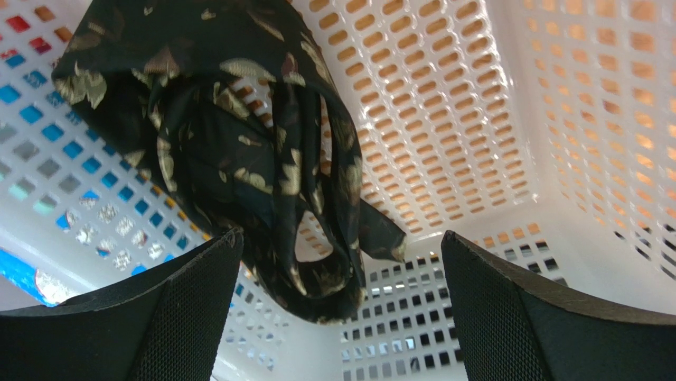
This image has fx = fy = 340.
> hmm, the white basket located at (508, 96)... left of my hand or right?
right
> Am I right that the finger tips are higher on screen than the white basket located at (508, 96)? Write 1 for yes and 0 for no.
0
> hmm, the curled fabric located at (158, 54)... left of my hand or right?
left
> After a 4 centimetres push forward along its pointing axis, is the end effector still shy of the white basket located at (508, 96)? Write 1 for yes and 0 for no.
1
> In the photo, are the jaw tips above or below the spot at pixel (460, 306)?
above
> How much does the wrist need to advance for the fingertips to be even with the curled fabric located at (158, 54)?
~4.2 centimetres
